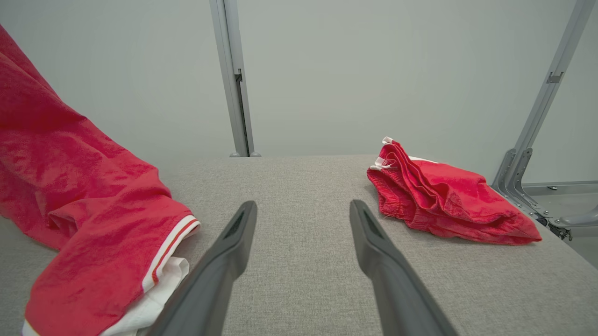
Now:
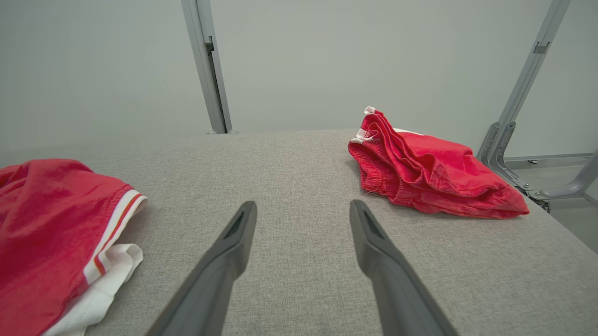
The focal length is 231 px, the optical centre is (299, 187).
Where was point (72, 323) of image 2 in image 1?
[128, 326]
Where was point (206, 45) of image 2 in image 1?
[235, 75]
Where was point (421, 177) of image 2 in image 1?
[436, 204]
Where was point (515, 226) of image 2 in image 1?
[528, 252]
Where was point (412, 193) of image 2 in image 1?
[428, 218]
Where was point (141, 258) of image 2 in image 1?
[185, 268]
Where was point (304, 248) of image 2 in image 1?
[329, 265]
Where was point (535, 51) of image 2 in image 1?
[549, 81]
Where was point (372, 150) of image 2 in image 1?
[389, 177]
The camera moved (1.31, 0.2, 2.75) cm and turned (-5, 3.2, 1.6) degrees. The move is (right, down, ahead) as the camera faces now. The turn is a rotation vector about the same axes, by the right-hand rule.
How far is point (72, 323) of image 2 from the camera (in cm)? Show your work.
Same point in image 1: (128, 326)
Lens distortion: too large to triangulate
Depth by eye ≈ 14.2 cm
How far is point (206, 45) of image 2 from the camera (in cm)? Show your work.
Same point in image 1: (235, 75)
Lens distortion: small
Corrected for the turn = (235, 75) rotated by (5, -3.2, -1.6) degrees = (214, 49)
Shift in x = 214 − 206 = 8 px, too small to triangulate
Depth by eye ≈ 62.8 cm
